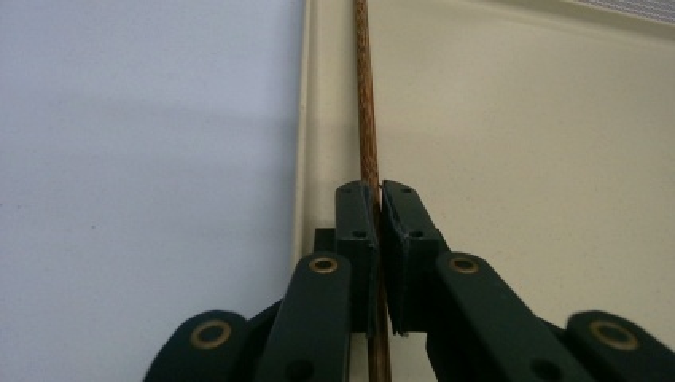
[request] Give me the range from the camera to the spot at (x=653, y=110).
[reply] It's about 20.2 cm away.
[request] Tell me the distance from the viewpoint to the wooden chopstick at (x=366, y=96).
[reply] I'd estimate 15.0 cm.
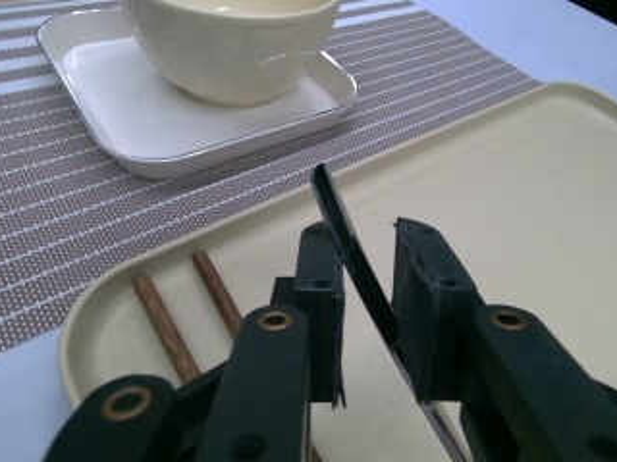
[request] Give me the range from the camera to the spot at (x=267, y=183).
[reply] It's about 21.5 cm away.
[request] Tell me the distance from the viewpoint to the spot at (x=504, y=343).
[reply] I'd estimate 6.3 cm.
